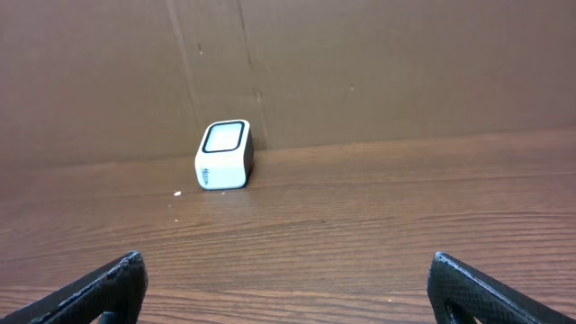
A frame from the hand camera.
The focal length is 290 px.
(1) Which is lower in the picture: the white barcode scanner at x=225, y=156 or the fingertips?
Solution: the fingertips
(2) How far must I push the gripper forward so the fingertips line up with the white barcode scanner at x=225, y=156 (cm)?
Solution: 38.7 cm
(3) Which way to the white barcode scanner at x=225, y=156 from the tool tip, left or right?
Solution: left
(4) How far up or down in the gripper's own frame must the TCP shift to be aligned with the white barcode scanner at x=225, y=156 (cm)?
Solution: down 13.0 cm
